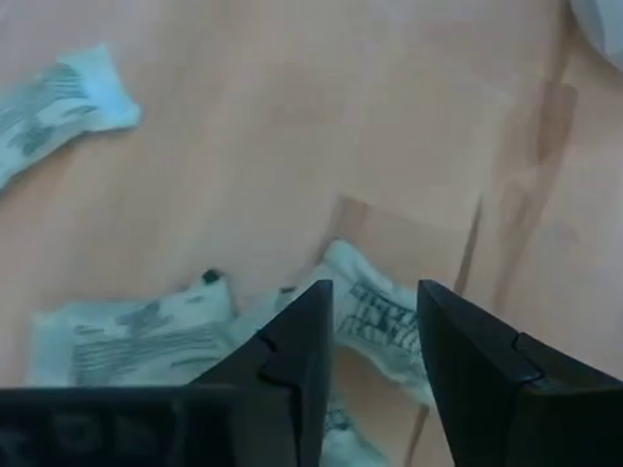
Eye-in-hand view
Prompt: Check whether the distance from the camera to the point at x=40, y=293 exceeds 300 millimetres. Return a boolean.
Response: false

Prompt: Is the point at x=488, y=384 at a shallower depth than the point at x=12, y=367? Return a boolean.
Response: true

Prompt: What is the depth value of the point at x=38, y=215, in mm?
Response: 140 millimetres

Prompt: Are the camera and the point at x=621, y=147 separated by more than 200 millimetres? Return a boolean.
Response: false

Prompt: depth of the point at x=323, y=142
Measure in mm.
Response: 140 millimetres

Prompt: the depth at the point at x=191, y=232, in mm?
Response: 136 millimetres

